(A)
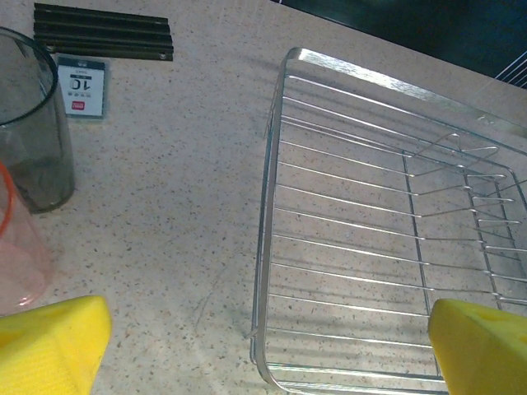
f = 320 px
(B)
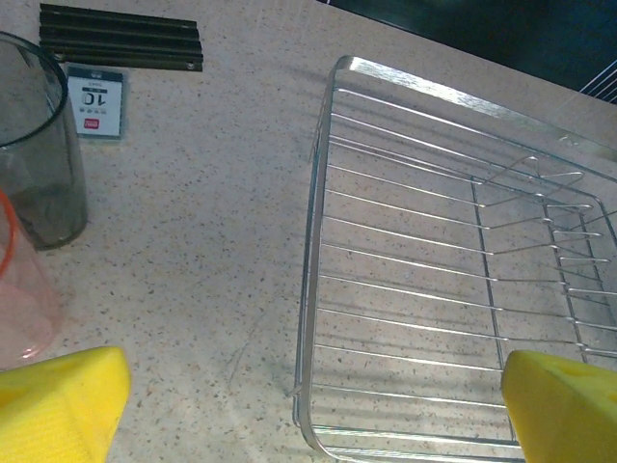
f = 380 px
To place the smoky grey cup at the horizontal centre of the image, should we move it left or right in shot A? Right
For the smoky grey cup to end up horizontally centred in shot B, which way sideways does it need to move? Right
